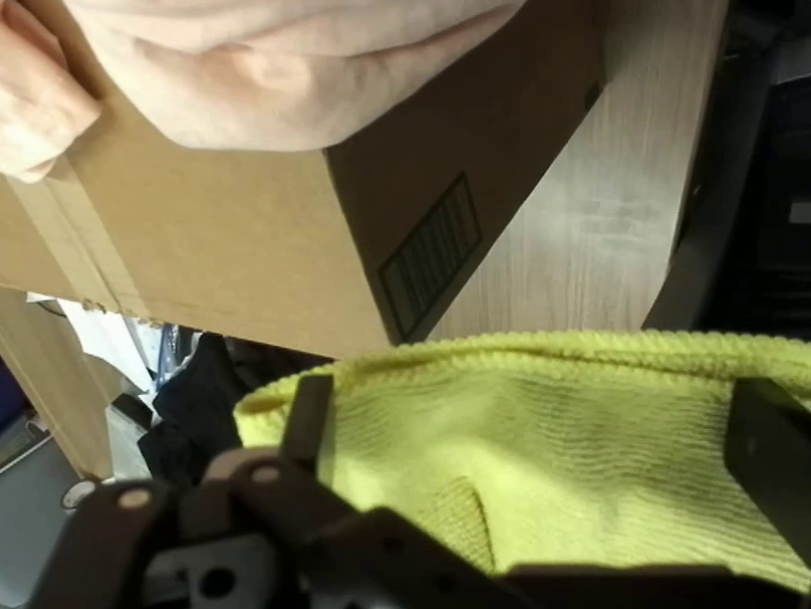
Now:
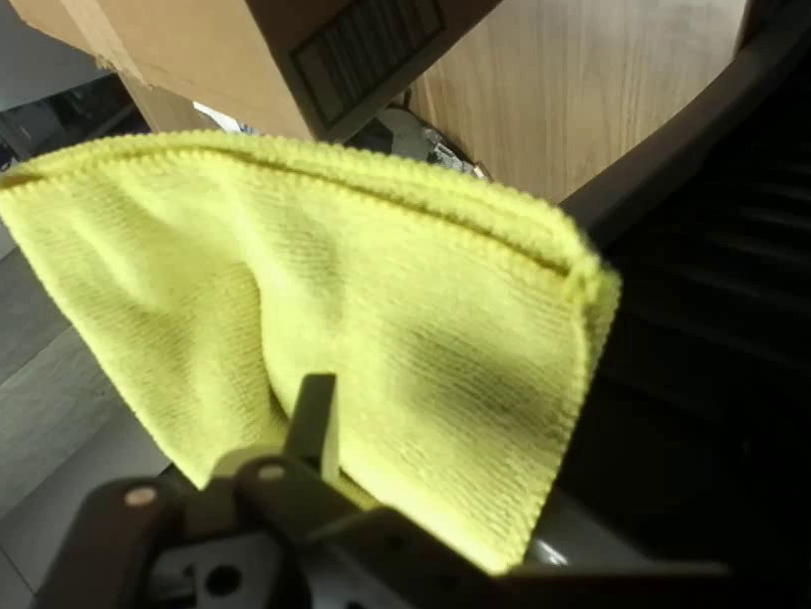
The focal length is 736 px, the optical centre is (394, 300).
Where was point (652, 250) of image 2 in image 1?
hidden
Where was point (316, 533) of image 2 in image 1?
on the gripper
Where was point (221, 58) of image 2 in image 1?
[285, 284]
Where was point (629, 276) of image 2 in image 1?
hidden
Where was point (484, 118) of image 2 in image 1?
hidden
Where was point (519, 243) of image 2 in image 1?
out of view
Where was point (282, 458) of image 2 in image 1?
on the gripper
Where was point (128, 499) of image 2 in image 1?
on the gripper
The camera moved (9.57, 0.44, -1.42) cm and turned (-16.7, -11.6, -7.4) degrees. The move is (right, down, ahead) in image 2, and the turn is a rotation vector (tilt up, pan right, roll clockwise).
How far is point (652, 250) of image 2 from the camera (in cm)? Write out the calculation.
In image 1: hidden, so can't triangulate
Estimated depth: about 32.9 cm
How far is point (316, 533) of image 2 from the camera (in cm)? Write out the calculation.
In image 1: it moves with the camera, so can't triangulate
Estimated depth: about 9.5 cm
